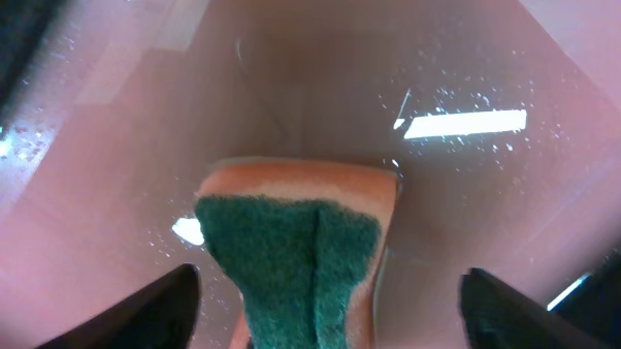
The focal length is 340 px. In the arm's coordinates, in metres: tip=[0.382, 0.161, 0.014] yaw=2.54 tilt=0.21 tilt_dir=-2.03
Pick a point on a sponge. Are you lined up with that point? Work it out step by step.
Sponge: at (294, 215)
Where the gripper would land: (328, 283)
Offset right in the picture ≈ -0.008 m
Offset up in the picture ≈ 0.025 m
Picture right, in the arm's axes = (cos(yaw), sin(yaw)) = (cos(2.54), sin(2.54)) = (-0.824, 0.566)
Picture up, in the arm's axes = (-sin(yaw), cos(yaw)) = (-0.566, -0.824)
Move = offset right × picture right + offset up × picture up = -0.008 × (-0.824, 0.566) + 0.025 × (-0.566, -0.824) = (-0.008, -0.025) m
New position = tip + move = (0.382, 0.161) + (-0.008, -0.025) = (0.374, 0.136) m
Length of the move = √((-0.008)² + (-0.025)²) = 0.026 m
Lined up (within 0.02 m)? 0.026 ≥ 0.02, so no
